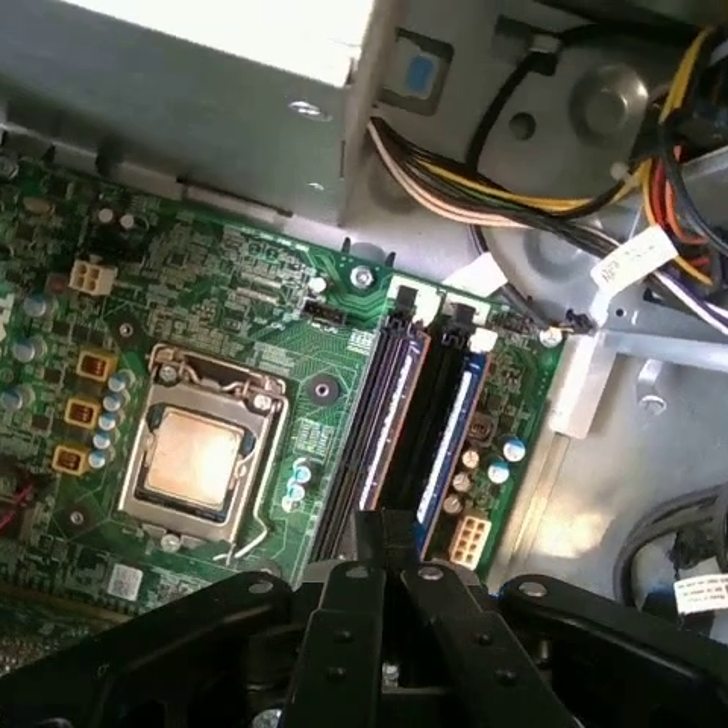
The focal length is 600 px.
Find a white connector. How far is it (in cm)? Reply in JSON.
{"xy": [93, 279], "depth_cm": 20.6}
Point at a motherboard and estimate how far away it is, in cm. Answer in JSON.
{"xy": [173, 387], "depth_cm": 21.7}
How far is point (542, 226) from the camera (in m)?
0.21
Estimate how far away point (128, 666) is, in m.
0.09
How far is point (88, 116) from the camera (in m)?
0.15
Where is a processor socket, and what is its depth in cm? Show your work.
Location: (214, 417)
Endpoints: (178, 533), (225, 363)
Size in pixels = sqrt((225 - 178)^2 + (533 - 363)^2) = 176 px
True size: about 6.6 cm
Depth = focal length * true size / size in pixels = 600 * 6.6 / 176 = 22.5 cm
